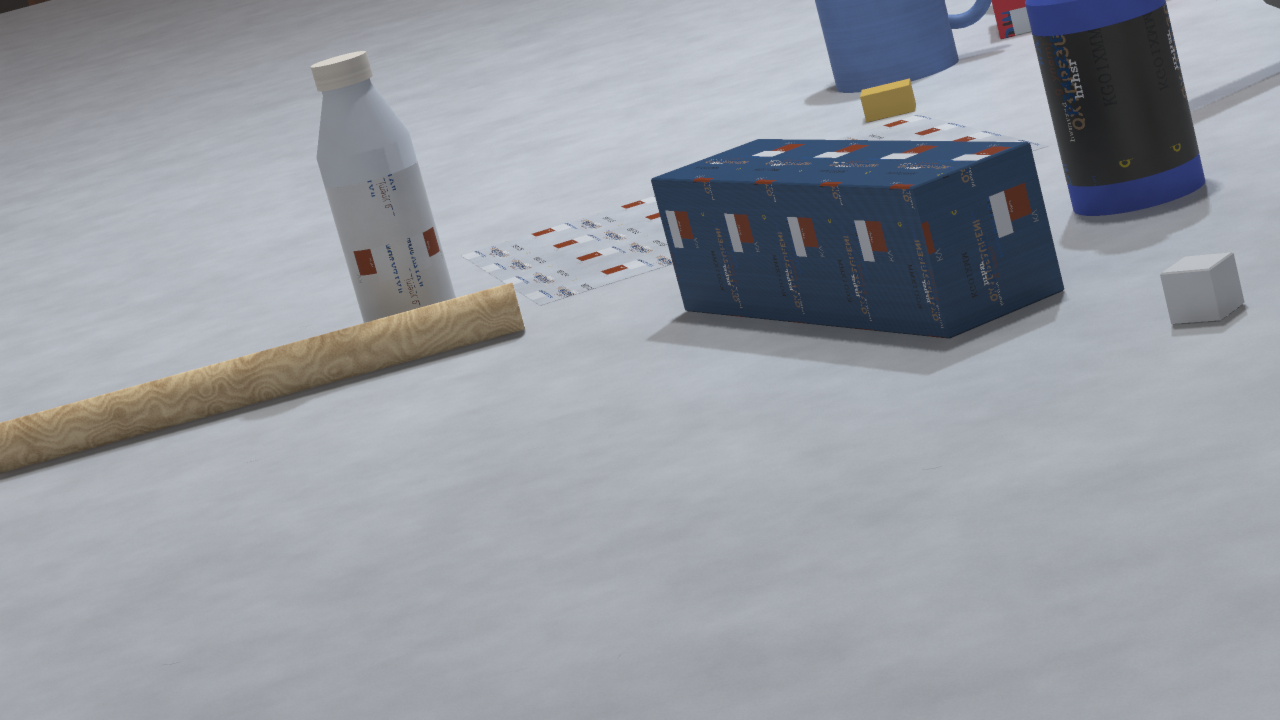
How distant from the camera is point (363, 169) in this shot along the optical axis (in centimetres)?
158.8

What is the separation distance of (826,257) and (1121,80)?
0.599 ft

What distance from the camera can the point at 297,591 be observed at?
121.9cm

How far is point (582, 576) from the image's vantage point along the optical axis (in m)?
1.14

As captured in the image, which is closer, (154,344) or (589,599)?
(589,599)

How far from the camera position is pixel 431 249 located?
1.61 meters

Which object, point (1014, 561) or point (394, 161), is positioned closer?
point (1014, 561)

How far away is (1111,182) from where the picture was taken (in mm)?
1483

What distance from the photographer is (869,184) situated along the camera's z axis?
135.2 cm

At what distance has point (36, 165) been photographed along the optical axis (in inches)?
111.45

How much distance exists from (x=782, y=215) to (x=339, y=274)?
0.52m

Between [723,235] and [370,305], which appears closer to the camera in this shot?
[723,235]

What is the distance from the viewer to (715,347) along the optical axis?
143.6cm

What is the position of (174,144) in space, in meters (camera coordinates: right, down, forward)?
(-0.410, -0.190, 2.714)

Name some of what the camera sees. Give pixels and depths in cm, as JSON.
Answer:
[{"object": "cube", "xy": [1202, 288], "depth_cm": 124.9}, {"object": "bottle", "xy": [376, 194], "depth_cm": 159.1}]

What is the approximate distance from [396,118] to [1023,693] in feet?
2.52

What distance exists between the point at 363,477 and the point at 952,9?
102.8cm

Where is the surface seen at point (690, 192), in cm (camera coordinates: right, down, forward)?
(2.4, -8.1, 148.2)
